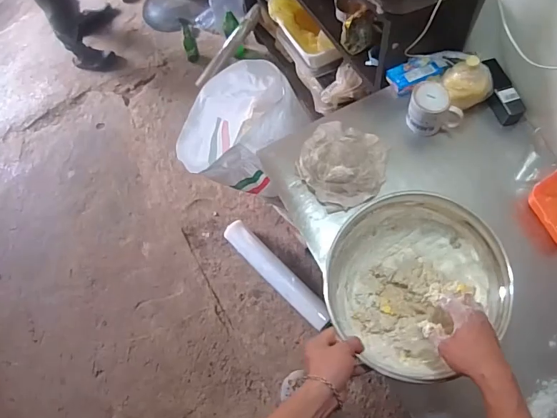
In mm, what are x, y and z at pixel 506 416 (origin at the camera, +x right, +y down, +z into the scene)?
(269, 259, 441)

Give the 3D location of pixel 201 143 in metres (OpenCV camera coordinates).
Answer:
(-0.212, -0.176, 1.180)

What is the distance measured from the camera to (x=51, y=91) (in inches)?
84.36

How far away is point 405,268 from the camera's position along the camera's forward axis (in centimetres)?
75.4

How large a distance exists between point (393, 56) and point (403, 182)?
0.29 metres

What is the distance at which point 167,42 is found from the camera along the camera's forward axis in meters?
2.12

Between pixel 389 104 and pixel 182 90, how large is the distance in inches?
48.00

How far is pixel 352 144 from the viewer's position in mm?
915

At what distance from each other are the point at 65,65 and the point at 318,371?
7.892 feet

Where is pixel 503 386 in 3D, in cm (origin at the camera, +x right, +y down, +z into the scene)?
(27.3, 22.5, 46.4)

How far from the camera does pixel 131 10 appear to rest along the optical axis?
222.4 centimetres

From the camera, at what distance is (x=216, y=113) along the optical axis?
1182 millimetres

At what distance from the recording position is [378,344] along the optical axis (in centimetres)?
73.5

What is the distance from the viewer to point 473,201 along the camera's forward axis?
0.87m

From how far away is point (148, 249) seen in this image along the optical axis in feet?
5.60
